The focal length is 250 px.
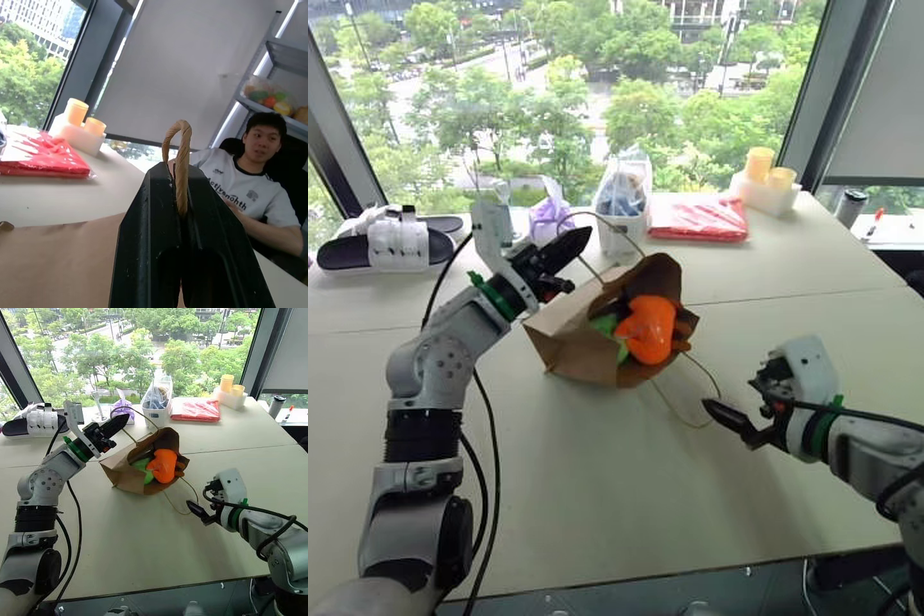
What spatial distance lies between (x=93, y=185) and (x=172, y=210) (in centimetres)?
52.9

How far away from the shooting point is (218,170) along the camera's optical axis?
1.157m

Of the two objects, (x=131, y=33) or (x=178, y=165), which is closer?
(x=178, y=165)

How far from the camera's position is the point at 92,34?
1051 mm

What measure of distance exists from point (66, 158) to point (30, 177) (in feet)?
0.355

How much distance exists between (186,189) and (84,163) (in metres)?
0.546

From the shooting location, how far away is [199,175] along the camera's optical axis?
0.079 metres

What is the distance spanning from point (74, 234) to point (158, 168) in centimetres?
28.9

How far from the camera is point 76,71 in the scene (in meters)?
1.083

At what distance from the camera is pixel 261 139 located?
1.075m

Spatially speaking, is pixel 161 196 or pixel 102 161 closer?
pixel 161 196

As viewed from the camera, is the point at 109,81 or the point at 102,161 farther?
the point at 109,81

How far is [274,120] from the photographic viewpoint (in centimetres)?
107.5

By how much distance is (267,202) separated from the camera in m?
1.099

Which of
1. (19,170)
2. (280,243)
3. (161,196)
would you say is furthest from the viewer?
(280,243)

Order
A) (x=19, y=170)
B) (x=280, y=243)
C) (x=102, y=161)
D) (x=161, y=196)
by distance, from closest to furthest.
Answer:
(x=161, y=196) → (x=19, y=170) → (x=102, y=161) → (x=280, y=243)

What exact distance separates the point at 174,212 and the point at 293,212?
3.905ft

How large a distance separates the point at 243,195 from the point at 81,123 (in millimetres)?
755

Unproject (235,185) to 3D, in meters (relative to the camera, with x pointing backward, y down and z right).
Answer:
(-1.121, 0.140, 0.358)

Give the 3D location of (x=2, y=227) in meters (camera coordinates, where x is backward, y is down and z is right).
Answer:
(-0.304, 0.092, -0.189)

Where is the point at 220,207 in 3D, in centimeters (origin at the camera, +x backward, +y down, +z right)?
(-6.8, 1.4, 1.8)

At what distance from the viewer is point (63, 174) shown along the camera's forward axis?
514 mm

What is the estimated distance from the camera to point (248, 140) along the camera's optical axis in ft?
3.688
